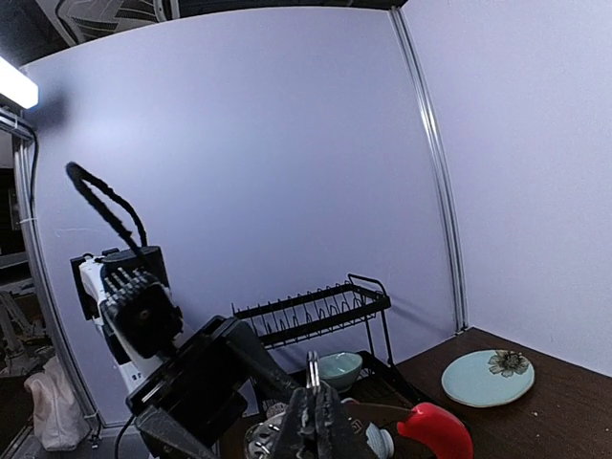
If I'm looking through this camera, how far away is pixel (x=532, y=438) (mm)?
354 mm
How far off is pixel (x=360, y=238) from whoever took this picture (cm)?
76.7 cm
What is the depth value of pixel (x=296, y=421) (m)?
0.071 m
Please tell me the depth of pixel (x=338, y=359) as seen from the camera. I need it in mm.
702 mm
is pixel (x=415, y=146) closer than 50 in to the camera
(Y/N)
Y
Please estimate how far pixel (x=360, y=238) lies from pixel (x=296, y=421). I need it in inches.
27.8 in
